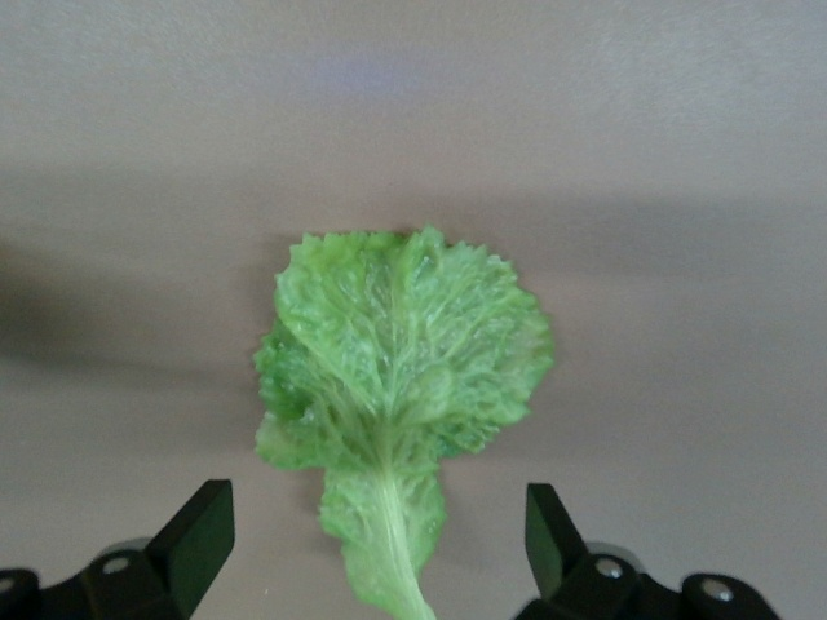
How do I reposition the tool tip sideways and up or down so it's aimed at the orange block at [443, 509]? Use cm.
not in the image
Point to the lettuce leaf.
[397, 386]
